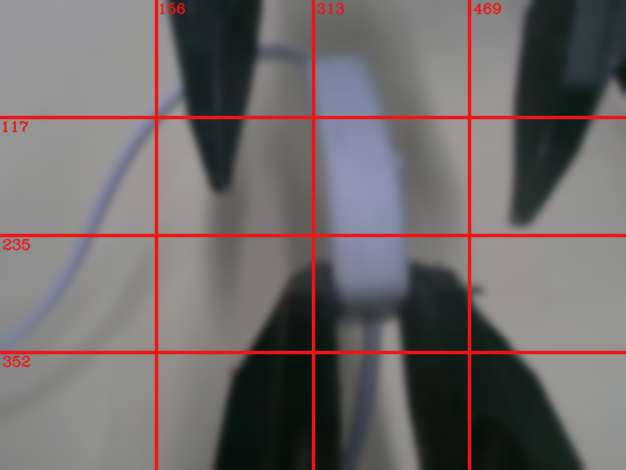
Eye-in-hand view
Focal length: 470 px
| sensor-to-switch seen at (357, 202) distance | 8.1 centimeters. |
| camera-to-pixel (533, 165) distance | 9.0 centimeters. |
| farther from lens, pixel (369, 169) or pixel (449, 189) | Pixel (449, 189). |
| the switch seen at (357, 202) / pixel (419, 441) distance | 4.3 centimeters. |
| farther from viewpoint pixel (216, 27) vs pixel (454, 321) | Pixel (216, 27). |
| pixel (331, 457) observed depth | 6.2 centimeters. |
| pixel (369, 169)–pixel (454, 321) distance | 3.1 centimeters. |
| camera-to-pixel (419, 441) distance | 8.0 centimeters. |
